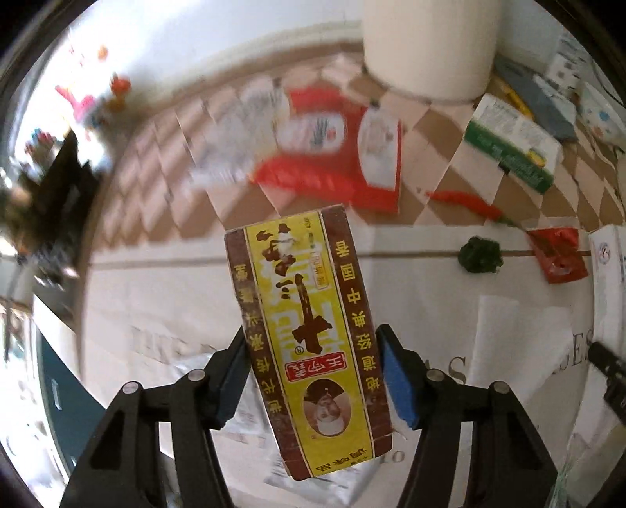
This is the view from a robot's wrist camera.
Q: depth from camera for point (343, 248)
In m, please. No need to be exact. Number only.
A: 0.10
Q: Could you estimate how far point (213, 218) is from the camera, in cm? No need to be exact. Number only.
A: 27
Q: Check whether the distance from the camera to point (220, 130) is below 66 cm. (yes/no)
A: Yes.
